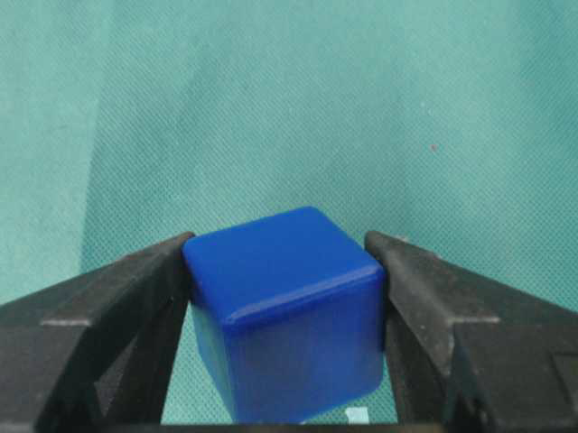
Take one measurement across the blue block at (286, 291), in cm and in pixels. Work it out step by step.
Actual size ≈ 4.7 cm
Edge pixels: (266, 218), (319, 413)
Size in pixels = √((319 − 266)² + (413 − 218)²) = 202 px
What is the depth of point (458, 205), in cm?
21.8
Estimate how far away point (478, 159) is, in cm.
22.1
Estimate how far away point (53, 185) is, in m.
0.222
